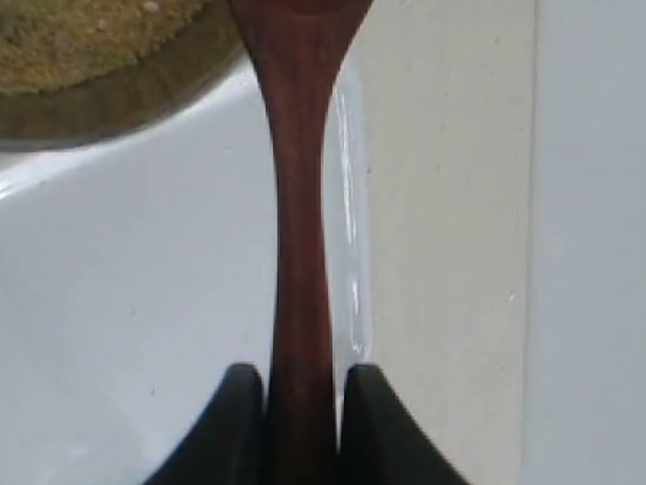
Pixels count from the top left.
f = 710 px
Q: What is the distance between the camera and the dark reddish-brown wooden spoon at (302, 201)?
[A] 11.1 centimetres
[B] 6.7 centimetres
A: A
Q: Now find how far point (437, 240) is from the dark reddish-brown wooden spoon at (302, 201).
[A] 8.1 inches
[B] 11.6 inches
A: B
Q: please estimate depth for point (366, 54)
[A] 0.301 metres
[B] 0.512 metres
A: A
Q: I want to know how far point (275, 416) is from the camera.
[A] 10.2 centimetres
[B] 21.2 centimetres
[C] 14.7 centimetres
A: A
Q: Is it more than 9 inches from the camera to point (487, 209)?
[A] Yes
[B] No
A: A
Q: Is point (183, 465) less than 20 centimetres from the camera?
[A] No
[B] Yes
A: B
